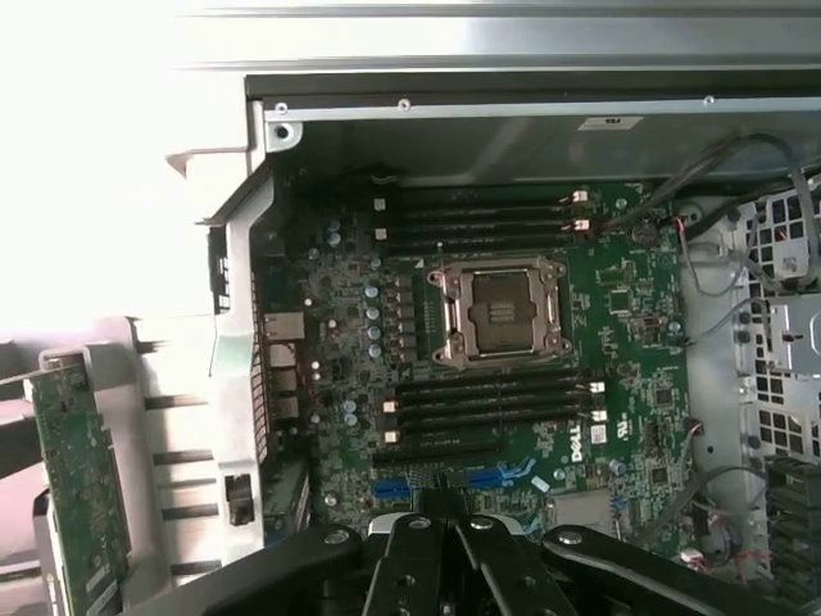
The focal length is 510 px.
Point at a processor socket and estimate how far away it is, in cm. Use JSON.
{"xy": [503, 321], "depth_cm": 36.2}
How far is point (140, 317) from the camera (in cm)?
35.3
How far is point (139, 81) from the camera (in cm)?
19.6
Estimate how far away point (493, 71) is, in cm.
20.8
